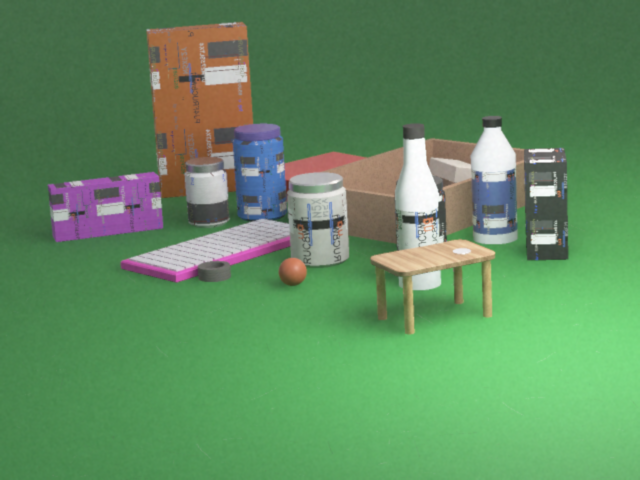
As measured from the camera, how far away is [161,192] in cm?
293.8

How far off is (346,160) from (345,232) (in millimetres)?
537

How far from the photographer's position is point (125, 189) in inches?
106.06

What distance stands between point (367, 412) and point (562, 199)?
0.661 m

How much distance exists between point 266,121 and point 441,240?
125.9cm

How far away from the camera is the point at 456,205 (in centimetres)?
259.7

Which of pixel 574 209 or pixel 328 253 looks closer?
pixel 328 253

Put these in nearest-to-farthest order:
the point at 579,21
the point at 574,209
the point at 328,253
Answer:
the point at 328,253 → the point at 574,209 → the point at 579,21

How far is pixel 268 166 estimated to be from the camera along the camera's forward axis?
2708 mm

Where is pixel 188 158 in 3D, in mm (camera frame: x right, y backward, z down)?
(-236, -2931, -146)

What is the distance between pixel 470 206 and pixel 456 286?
1.358 feet

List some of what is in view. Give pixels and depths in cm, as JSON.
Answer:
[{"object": "jar", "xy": [318, 219], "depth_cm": 242.2}]

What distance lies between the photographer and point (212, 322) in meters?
2.219

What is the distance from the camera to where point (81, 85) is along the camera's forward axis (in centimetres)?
420.6

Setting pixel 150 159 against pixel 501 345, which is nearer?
pixel 501 345

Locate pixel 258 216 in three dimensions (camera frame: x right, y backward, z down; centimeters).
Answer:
(-10.3, -272.7, -3.9)

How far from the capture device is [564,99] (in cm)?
364.9

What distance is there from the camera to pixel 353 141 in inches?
131.20
